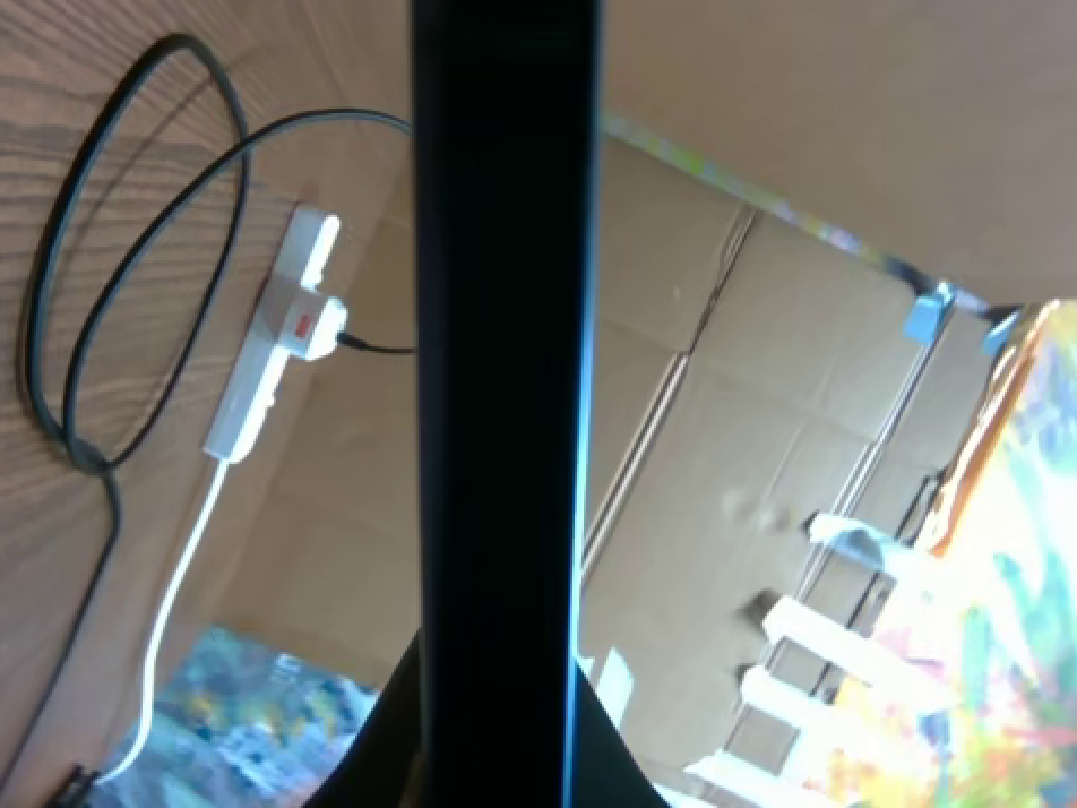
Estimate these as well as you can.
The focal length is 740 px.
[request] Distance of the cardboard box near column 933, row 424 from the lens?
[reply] approx. 101.9 cm
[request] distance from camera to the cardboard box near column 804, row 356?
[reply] approx. 99.7 cm
